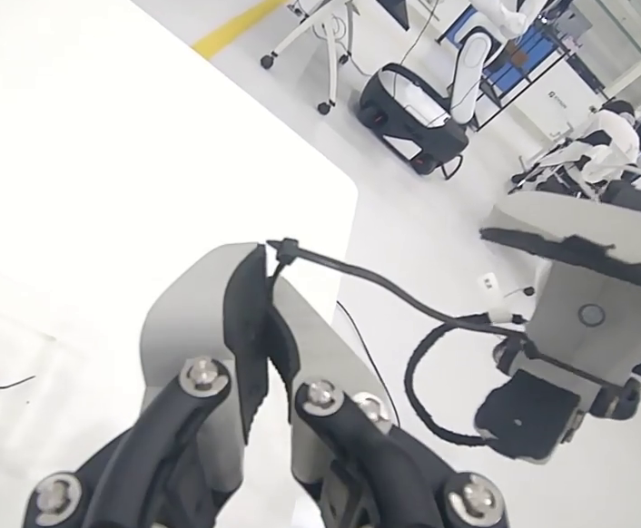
Measured from the camera, the spot at pixel x=334, y=125 is 8 ft away.
The spot at pixel x=567, y=34 has a depth from the camera of 17 ft.
Of the spot at pixel x=195, y=101 and the spot at pixel x=380, y=141, the shallower in depth is the spot at pixel x=195, y=101.
The spot at pixel x=355, y=235 is at a depth of 7 ft.
The distance from the spot at pixel x=409, y=198 to the spot at pixel x=282, y=311 is 9 ft.
The distance from the spot at pixel x=355, y=235 to the spot at pixel x=195, y=101 is 5 ft.
